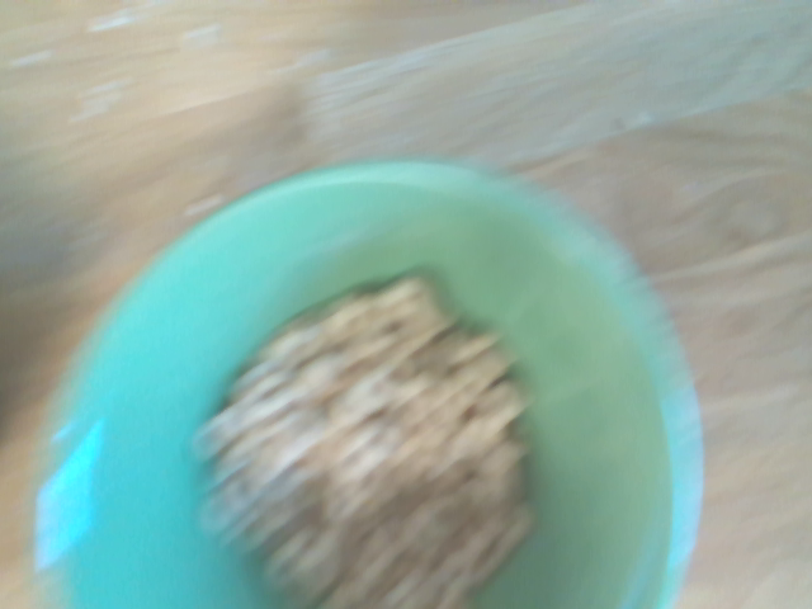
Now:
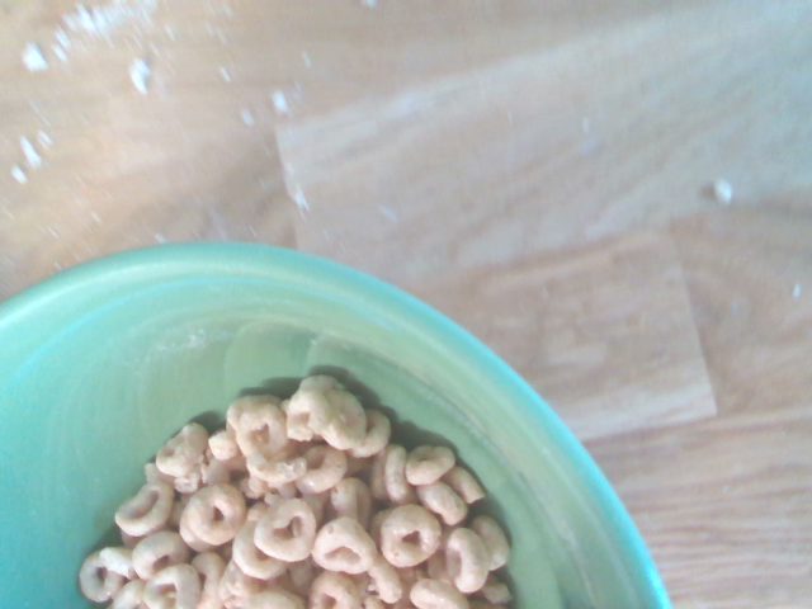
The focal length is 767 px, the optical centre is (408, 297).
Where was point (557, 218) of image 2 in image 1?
[520, 142]
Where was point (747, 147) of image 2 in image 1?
[648, 92]
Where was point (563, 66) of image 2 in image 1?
[522, 36]
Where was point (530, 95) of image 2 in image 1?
[499, 55]
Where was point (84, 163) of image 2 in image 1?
[149, 102]
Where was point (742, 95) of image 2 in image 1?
[644, 57]
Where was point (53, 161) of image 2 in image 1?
[122, 101]
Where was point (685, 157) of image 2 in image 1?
[607, 99]
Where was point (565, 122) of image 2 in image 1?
[524, 74]
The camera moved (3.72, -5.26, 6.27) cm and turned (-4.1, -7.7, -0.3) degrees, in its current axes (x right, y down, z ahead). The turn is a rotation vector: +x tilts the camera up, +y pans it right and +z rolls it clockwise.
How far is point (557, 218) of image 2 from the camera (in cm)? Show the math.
In image 1: (520, 142)
Lens distortion: small
Without the rotation = (520, 142) rotated by (4.1, 7.7, 0.3) degrees = (632, 79)
Parallax in y = 79 - 218 = -139 px
Pixels from centre = 79 - 297 = -218 px
Depth = (focal length * move down - pixels from centre * move ahead) / parallax = (767 * (-5.26) - (-218) * 6.27) / (-139) = (-4034.42 - (-1366.86)) / (-139) = -2667.56 / (-139) = 19.2 cm
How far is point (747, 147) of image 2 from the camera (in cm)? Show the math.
In image 1: (648, 92)
Lens distortion: small
Without the rotation = (648, 92) rotated by (4.1, 7.7, 0.3) degrees = (775, 20)
Parallax in y = 20 - 147 = -127 px
Pixels from centre = 20 - 297 = -277 px
Depth = (focal length * move down - pixels from centre * move ahead) / parallax = (767 * (-5.26) - (-277) * 6.27) / (-127) = (-4034.42 - (-1736.79)) / (-127) = -2297.63 / (-127) = 18.1 cm
